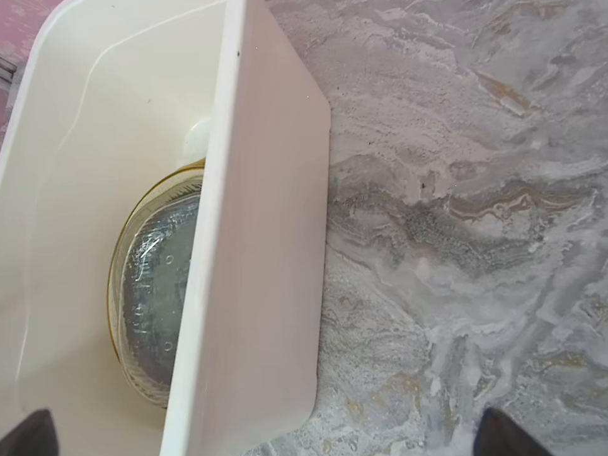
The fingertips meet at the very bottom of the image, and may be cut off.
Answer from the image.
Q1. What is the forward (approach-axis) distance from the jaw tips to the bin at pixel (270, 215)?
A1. 179 mm

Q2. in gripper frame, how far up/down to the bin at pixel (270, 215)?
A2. down 47 mm

